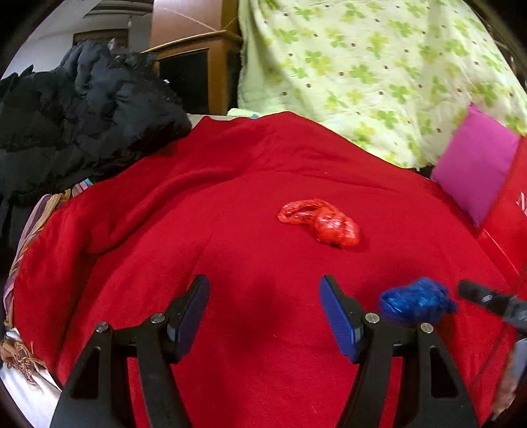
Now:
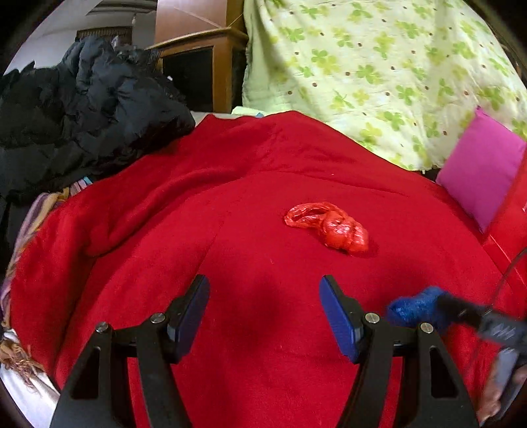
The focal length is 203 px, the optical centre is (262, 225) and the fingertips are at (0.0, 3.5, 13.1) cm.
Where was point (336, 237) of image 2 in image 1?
[327, 232]
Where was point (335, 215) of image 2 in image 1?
[327, 210]
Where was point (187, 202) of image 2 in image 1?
[186, 201]
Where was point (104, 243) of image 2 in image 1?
[105, 242]
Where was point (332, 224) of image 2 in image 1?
[323, 219]
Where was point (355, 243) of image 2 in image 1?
[346, 237]
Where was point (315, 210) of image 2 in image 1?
[308, 207]
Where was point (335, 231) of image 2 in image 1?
[326, 226]
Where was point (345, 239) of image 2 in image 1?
[336, 234]
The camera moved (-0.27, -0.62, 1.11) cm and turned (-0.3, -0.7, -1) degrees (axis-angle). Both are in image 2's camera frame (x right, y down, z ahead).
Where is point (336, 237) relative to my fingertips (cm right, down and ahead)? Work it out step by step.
Match in image 1: (327, 232)
Lens distortion: small
Corrected for the turn = (327, 232) rotated by (0.3, 0.7, 1) degrees = (330, 232)
Disparity in x = 330 − 336 = -6 px, too small to triangulate
Depth by eye ≈ 26.0 cm
Right of the camera ≈ 10.0 cm
Down from the camera ≈ 1.6 cm
From the fingertips = (right, down, depth) − fingertips = (10.0, 1.6, 26.0) − (0.0, 3.5, 13.1) = (10.0, -1.9, 12.9) cm
Between the fingers? no
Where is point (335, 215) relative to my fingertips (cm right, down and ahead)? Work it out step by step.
Match in image 1: (327, 210)
Lens distortion: small
Corrected for the turn = (327, 210) rotated by (0.3, 0.7, 1) degrees = (330, 210)
Disparity in x = 330 − 335 = -5 px, too small to triangulate
Depth by eye ≈ 27.1 cm
Right of the camera ≈ 10.2 cm
Down from the camera ≈ -1.5 cm
From the fingertips = (right, down, depth) − fingertips = (10.2, -1.5, 27.1) − (0.0, 3.5, 13.1) = (10.2, -5.0, 14.0) cm
Between the fingers? no
